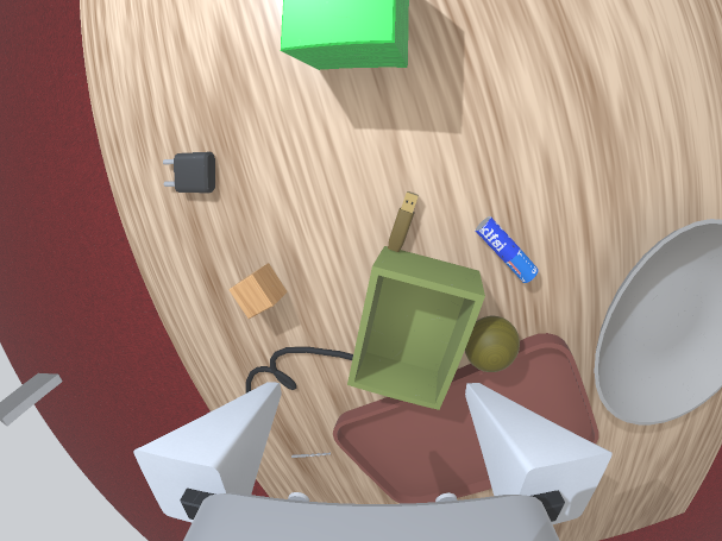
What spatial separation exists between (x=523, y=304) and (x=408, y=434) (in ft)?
0.529

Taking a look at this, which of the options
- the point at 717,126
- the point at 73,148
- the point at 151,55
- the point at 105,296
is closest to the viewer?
the point at 717,126

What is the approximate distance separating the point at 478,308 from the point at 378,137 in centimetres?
12.6

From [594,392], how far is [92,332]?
6.751ft

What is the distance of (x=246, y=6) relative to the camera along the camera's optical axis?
199 millimetres

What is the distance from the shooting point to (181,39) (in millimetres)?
218

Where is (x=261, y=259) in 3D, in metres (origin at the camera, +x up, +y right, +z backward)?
(0.009, -0.080, -0.270)

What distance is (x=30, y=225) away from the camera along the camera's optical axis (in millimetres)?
1350

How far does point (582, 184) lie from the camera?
193 mm

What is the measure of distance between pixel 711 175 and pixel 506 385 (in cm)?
24.1

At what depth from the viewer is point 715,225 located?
0.465 feet

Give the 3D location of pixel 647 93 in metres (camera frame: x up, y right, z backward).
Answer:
(0.122, 0.193, -0.157)

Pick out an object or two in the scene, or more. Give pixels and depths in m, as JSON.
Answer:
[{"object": "tray", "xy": [414, 327], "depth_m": 0.255}, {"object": "block", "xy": [346, 27], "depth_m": 0.143}, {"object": "cube", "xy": [258, 291], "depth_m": 0.247}, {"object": "battery", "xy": [507, 250], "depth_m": 0.208}, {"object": "ball", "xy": [493, 344], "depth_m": 0.209}, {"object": "plug", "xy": [402, 221], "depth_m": 0.222}]

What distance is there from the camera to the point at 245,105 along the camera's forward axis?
0.228 meters

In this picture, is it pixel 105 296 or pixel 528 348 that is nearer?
pixel 528 348

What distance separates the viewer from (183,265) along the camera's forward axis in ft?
0.961

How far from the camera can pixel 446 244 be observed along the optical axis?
0.758 feet

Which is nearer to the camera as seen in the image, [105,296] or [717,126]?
[717,126]
